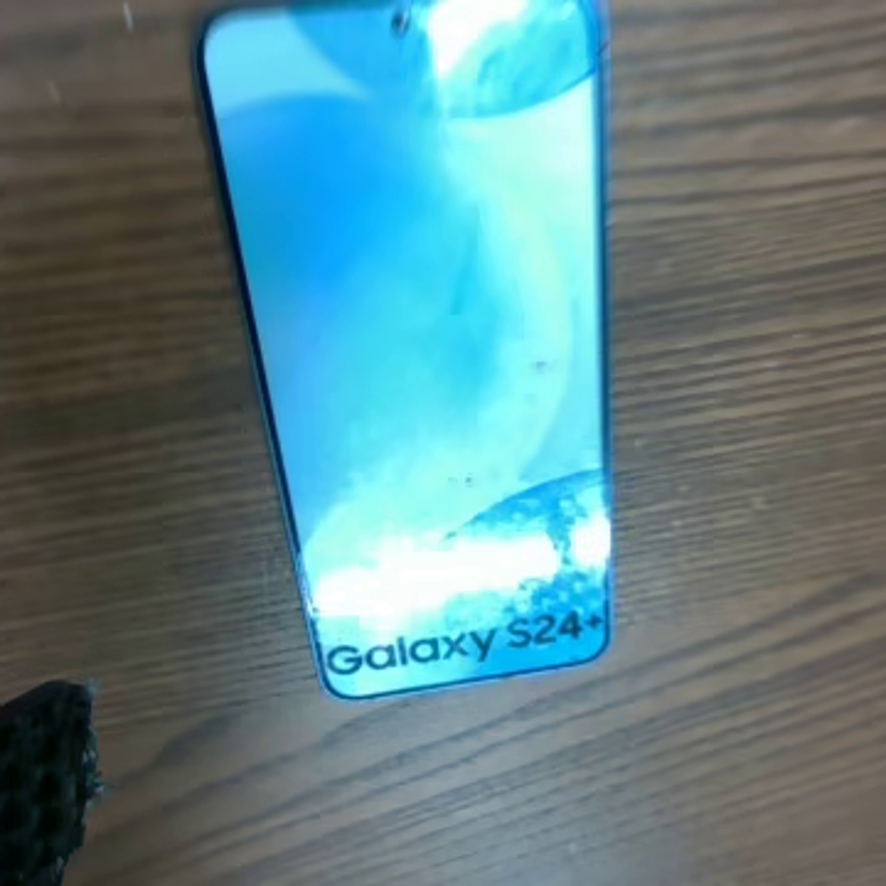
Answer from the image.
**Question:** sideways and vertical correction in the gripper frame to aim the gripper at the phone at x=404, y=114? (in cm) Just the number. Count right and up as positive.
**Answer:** (-1.3, 6.2)

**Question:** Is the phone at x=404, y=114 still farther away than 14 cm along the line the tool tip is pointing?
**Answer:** No

